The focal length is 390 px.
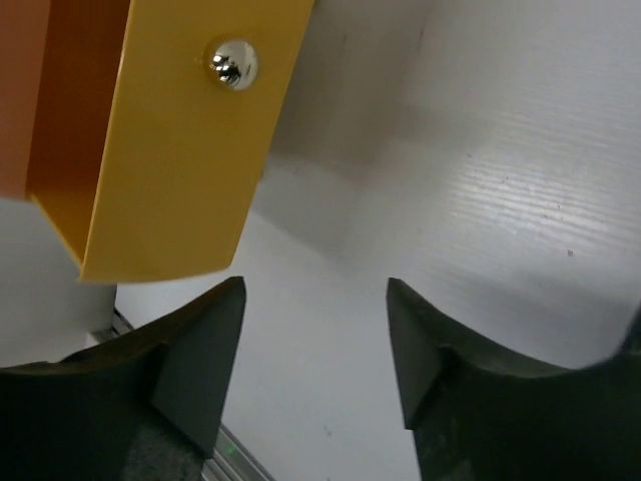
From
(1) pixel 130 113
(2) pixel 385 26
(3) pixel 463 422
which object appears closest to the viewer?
(3) pixel 463 422

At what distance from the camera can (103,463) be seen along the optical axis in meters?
0.063

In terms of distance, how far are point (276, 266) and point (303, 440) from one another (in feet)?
0.489

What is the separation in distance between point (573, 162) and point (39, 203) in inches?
11.32

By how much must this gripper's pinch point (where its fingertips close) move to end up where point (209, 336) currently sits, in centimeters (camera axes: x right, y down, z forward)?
(-2.7, 0.8, -4.2)

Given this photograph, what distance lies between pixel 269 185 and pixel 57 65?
0.176 meters

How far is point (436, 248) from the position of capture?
0.830ft

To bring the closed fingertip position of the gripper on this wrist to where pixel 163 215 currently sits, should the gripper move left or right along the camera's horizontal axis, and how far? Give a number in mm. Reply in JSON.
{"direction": "left", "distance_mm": 69}

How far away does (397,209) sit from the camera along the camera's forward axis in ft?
0.888

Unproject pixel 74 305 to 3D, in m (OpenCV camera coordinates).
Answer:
(-0.379, 0.100, 0.578)

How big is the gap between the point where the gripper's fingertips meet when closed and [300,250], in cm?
18.0

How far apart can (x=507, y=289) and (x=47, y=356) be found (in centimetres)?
64.7

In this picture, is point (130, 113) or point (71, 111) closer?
point (130, 113)

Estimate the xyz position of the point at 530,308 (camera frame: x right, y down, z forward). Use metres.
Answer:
(0.112, 0.039, 0.218)

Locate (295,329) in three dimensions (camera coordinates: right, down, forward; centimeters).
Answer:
(-2.8, 7.7, 33.3)

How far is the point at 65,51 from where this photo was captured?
0.693 feet

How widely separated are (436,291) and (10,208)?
20.53 inches

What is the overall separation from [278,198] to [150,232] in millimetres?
173

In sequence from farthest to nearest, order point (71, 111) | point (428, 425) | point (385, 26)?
point (385, 26) > point (71, 111) > point (428, 425)

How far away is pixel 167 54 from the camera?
0.474ft

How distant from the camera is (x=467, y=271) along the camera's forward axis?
0.789 feet

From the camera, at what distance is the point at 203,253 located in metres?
0.203

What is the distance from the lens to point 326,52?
1.010 feet

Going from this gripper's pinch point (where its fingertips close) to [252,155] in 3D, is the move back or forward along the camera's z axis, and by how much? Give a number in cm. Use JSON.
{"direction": "forward", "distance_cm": 4.1}

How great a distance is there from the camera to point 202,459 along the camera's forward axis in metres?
0.103

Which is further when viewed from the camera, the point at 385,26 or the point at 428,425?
the point at 385,26
